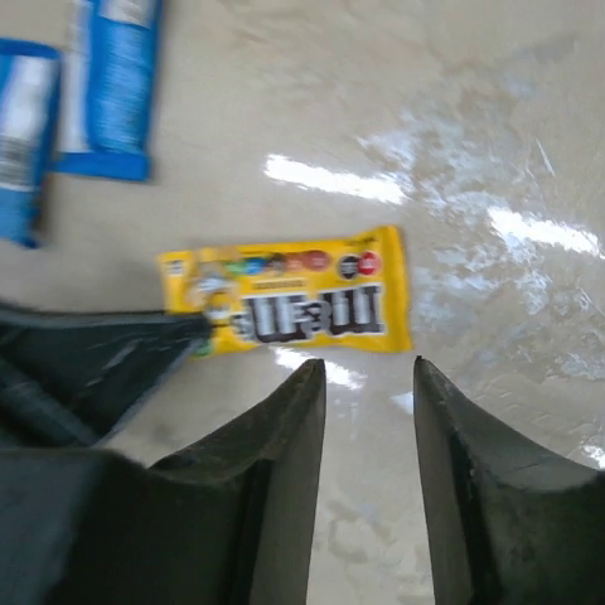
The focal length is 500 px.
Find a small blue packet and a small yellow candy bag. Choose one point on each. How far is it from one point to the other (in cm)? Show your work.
Small blue packet: at (109, 78), depth ≈ 28.0 cm
Small yellow candy bag: at (325, 293), depth ≈ 25.6 cm
Offset in the image plane ≈ 17.7 cm
Depth offset = 28.0 − 25.6 = 2.4 cm
Total distance = √(offset in the image plane² + depth offset²) = √(17.7² + 2.4²) = 17.9 cm
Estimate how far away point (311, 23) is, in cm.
27.0
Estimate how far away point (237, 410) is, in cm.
29.3
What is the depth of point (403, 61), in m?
0.26
